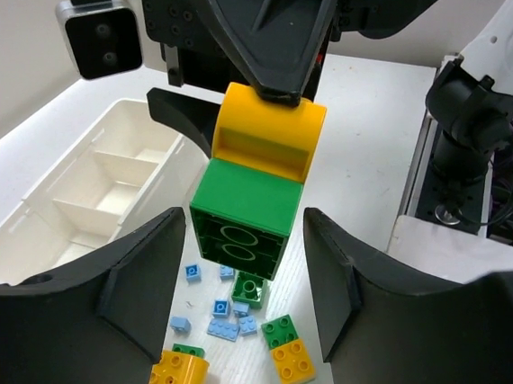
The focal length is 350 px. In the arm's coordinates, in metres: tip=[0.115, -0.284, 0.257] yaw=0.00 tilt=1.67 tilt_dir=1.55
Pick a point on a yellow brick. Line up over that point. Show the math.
Yellow brick: at (294, 369)
Where the gripper would land: (248, 215)
Error right in the image ~ 0.004 m
Error up in the image ~ 0.004 m
Image right, in the arm's axes = (cos(yaw), sin(yaw)) = (cos(0.00), sin(0.00)) = (1.000, 0.000)
Image up, in the arm's axes = (-sin(yaw), cos(yaw)) = (0.000, 1.000)
Move = error right * image right + error up * image up = 0.004 * (1.000, 0.000) + 0.004 * (0.000, 1.000) = (0.004, 0.004) m
New position = tip + move = (0.115, -0.284) + (0.004, 0.004) = (0.119, -0.280) m
Length of the move = sqrt(0.004**2 + 0.004**2) = 0.006 m
Lined up before moving (within 0.02 m)? 0.006 < 0.02, so yes
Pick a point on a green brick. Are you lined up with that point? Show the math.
Green brick: at (243, 207)
Where the gripper would land: (248, 215)
Error right in the image ~ 0.004 m
Error up in the image ~ -0.025 m (measured in the arm's xy plane; from this camera angle, the point appears above the landing spot)
Image right, in the arm's axes = (cos(yaw), sin(yaw)) = (cos(0.00), sin(0.00)) = (1.000, 0.000)
Image up, in the arm's axes = (-sin(yaw), cos(yaw)) = (0.000, 1.000)
Move = error right * image right + error up * image up = 0.004 * (1.000, 0.000) + (-0.025) * (0.000, 1.000) = (0.004, -0.025) m
New position = tip + move = (0.115, -0.284) + (0.004, -0.025) = (0.119, -0.309) m
Length of the move = sqrt(0.004**2 + (-0.025)**2) = 0.025 m
Lined up (within 0.02 m)? 0.025 >= 0.02, so no
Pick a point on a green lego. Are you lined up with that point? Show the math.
Green lego: at (248, 290)
Where the gripper would land: (248, 215)
Error right in the image ~ -0.038 m
Error up in the image ~ 0.081 m (measured in the arm's xy plane; from this camera angle, the point appears below the landing spot)
Image right, in the arm's axes = (cos(yaw), sin(yaw)) = (cos(0.00), sin(0.00)) = (1.000, 0.000)
Image up, in the arm's axes = (-sin(yaw), cos(yaw)) = (0.000, 1.000)
Move = error right * image right + error up * image up = -0.038 * (1.000, 0.000) + 0.081 * (0.000, 1.000) = (-0.038, 0.081) m
New position = tip + move = (0.115, -0.284) + (-0.038, 0.081) = (0.077, -0.203) m
Length of the move = sqrt((-0.038)**2 + 0.081**2) = 0.089 m
Lined up (within 0.02 m)? 0.089 >= 0.02, so no
